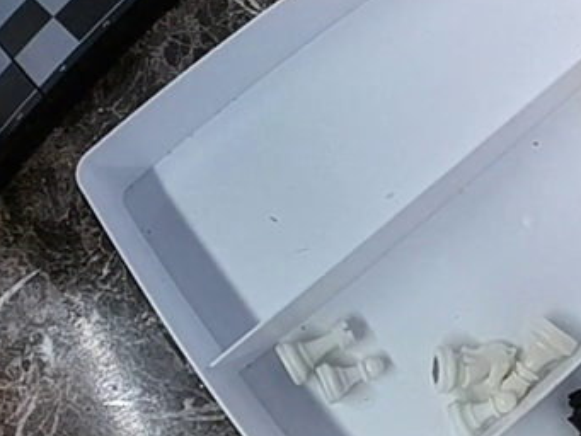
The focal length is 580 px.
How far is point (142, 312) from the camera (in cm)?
24.0
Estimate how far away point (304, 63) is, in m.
0.260
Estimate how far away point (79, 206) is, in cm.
25.9
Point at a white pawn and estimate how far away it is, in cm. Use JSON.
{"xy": [300, 356], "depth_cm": 21.0}
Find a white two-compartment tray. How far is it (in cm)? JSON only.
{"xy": [394, 154], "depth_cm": 24.2}
